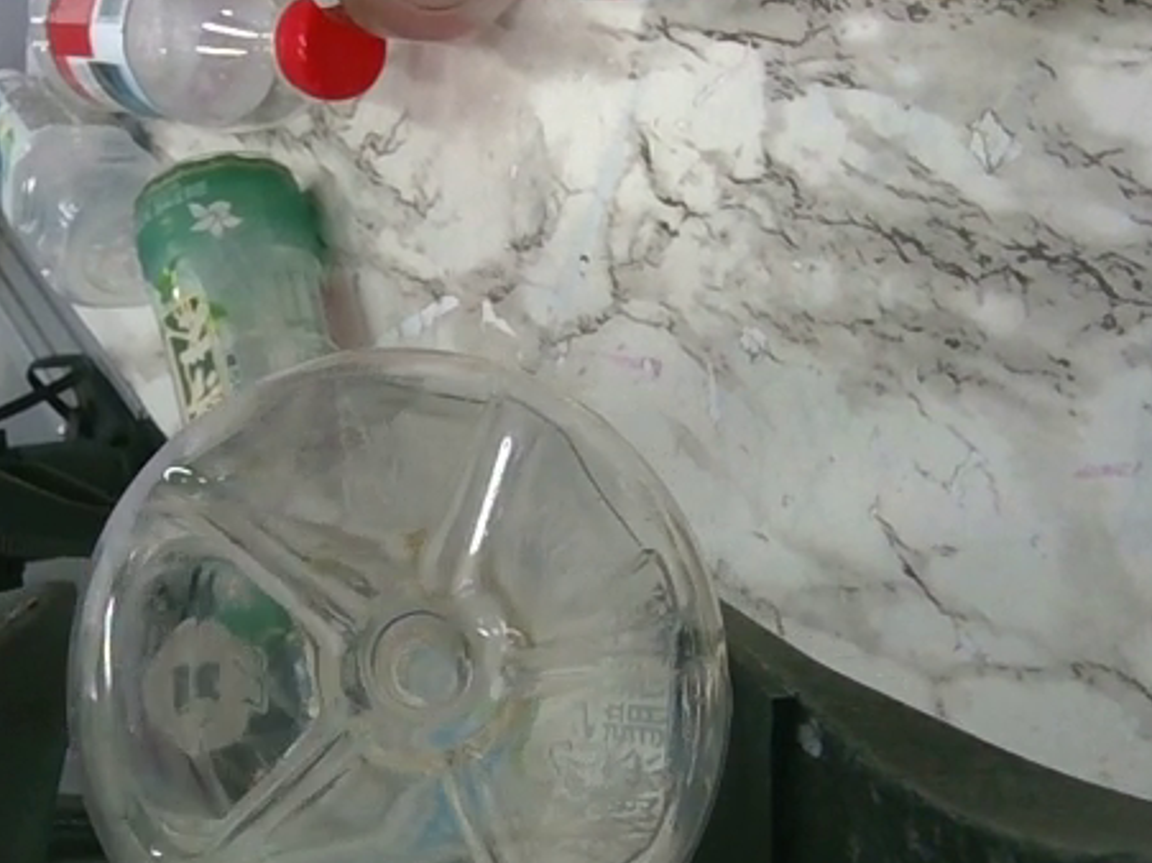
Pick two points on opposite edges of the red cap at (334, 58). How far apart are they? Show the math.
True size ~ 3.3 cm
Edge pixels: (277, 29), (375, 79)
Apparent size = sqrt((375 - 277)**2 + (79 - 29)**2) = 110 px
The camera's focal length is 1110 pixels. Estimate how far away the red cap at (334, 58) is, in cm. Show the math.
Depth = focal length * true size / apparent size = 1110 * 3.3 / 110 = 33.3 cm
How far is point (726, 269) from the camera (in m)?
0.268
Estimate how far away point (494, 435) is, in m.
0.114
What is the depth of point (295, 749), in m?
0.109
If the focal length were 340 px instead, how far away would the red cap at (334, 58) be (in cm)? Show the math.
Depth = focal length * true size / apparent size = 340 * 3.3 / 110 = 10.2 cm
